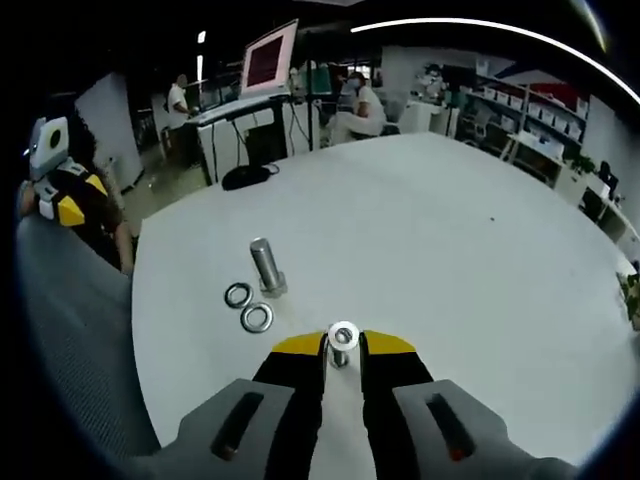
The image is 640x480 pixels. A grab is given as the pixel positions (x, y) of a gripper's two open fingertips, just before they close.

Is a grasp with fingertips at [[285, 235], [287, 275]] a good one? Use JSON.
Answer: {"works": false, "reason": "slips"}

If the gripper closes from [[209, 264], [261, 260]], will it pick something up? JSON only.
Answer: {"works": false, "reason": "finger_hits_object"}

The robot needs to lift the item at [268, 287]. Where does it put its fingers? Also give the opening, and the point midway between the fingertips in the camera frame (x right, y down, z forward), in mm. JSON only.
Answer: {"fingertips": [[249, 269], [283, 263]], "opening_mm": 36, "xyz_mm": [-68, 28, 204]}

